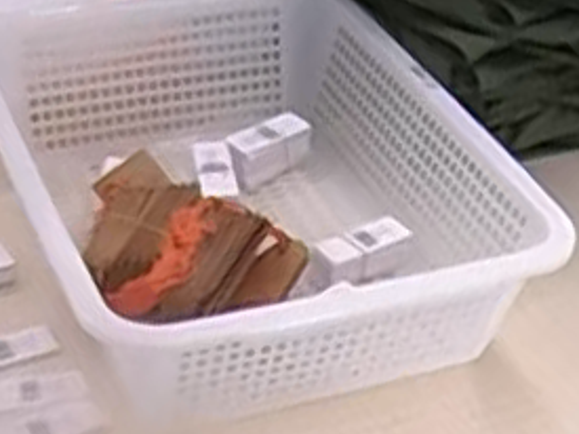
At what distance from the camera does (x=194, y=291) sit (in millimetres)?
912

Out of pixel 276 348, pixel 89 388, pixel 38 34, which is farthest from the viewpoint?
pixel 38 34

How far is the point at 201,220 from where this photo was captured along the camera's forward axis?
3.101ft

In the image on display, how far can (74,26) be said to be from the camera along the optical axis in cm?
114.3

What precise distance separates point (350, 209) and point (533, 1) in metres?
0.240

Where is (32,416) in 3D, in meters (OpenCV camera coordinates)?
(-0.184, 0.143, 0.874)

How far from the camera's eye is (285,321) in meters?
0.795

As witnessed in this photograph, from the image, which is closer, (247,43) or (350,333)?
(350,333)

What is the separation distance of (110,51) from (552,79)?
0.407 metres

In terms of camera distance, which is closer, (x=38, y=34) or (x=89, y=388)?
(x=89, y=388)

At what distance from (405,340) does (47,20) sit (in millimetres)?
482

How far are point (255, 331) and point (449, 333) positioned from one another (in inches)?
6.52

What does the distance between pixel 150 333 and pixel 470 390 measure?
27.7cm

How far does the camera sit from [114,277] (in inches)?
36.46

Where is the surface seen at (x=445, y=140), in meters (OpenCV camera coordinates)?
(0.130, -0.063, 1.030)

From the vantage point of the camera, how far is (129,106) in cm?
116.5

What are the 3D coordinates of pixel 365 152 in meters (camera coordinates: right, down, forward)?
(0.069, -0.058, 1.121)

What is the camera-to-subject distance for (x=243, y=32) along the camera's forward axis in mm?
1180

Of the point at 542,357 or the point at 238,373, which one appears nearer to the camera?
the point at 238,373

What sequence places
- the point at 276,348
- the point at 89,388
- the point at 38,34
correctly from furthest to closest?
the point at 38,34
the point at 89,388
the point at 276,348

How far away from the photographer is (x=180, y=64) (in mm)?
1172

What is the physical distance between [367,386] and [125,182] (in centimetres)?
26.2

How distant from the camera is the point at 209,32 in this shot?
1.177 metres
